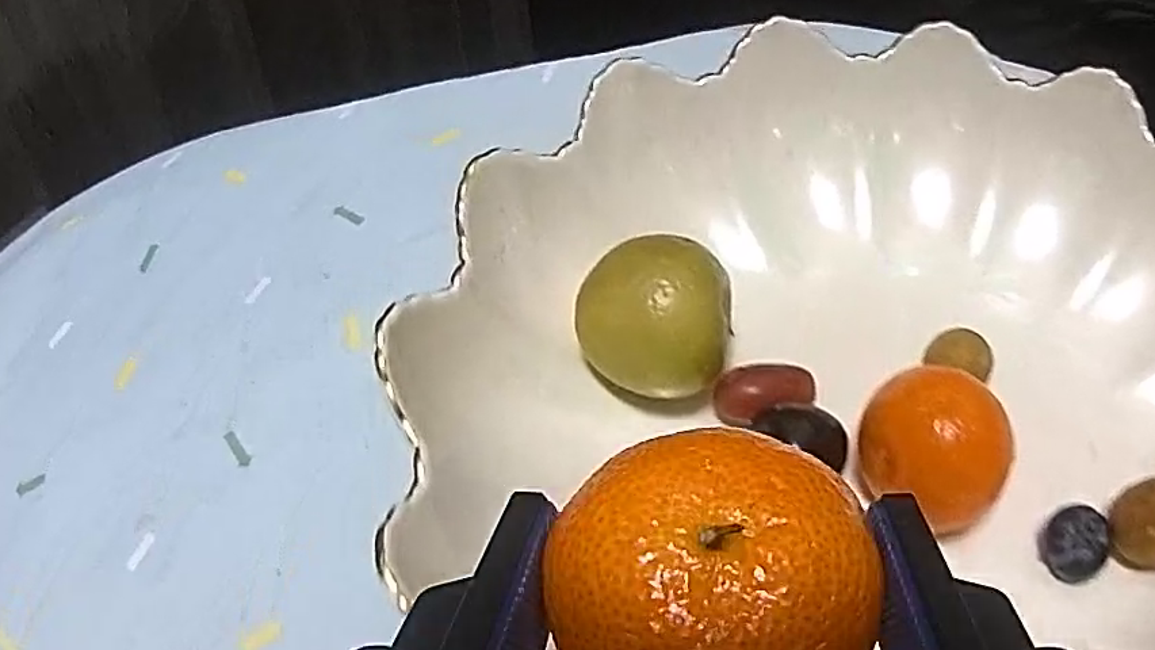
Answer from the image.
Query: In an unaltered print of this photo, which half, left or right, should you tell a friend to check for the red date-like fruit @ column 769, row 390? Format: JSON
Result: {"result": "right"}
Query: With pixel rows counted downward from the top edge, which has the smaller row number, the blue-purple berry or the red date-like fruit @ column 769, row 390? Format: JSON
Result: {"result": "the red date-like fruit"}
Query: Suppose a radar at the camera lens pinged once. Would the echo off the green fruit @ column 654, row 316 arrive before the echo off the mandarin @ column 715, row 587? Format: JSON
Result: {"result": "no"}
Query: If you walked around to the far side and faced the camera, would the blue-purple berry be on your left or right relative to the red date-like fruit @ column 769, row 390? Format: JSON
Result: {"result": "left"}
Query: For the blue-purple berry to be kept by the crop, which half of the frame should be trimmed off, right or left? Format: JSON
Result: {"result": "left"}
